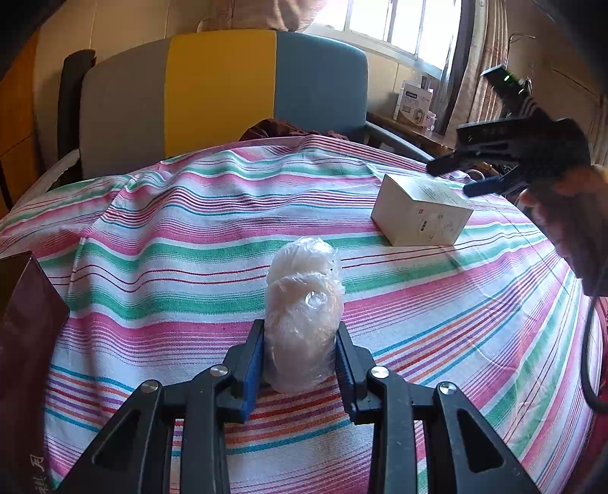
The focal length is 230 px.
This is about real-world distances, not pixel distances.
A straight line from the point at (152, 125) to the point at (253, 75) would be 376 mm long.
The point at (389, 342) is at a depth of 131 mm.
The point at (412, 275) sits 179 mm from the camera.
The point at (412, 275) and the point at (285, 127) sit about 481 mm from each other.
